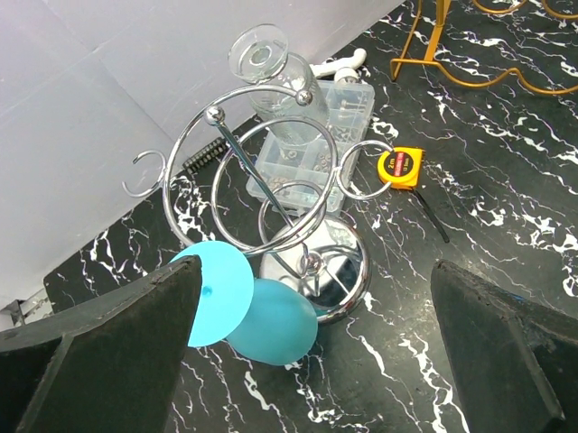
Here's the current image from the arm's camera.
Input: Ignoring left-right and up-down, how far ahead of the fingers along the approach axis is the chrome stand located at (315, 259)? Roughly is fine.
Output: About 8 in, forward only.
